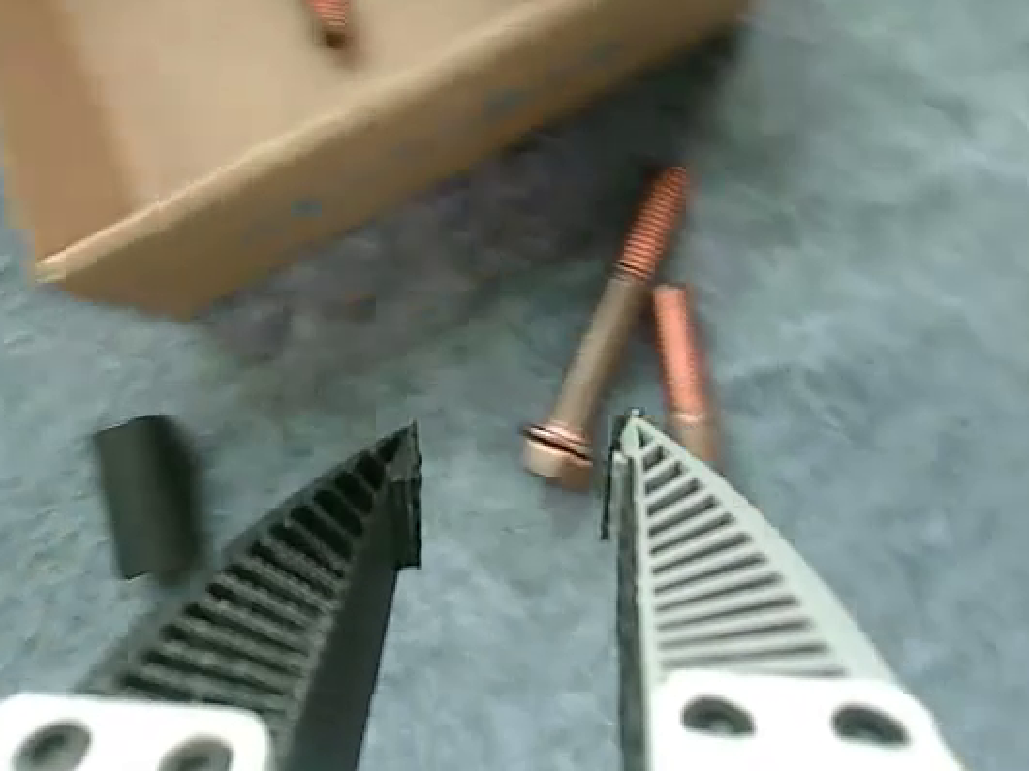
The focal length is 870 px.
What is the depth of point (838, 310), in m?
0.187
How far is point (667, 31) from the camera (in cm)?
18.4
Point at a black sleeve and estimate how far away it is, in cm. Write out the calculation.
Position in the image: (148, 491)
Edges: (105, 509), (198, 492)
Apparent span = √((198 − 105)² + (509 − 492)²) = 95 px
Real span ≈ 2.1 cm
Depth = focal length × real span / apparent span = 870 × 2.1 / 95 = 19.2 cm
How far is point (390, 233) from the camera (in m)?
0.207
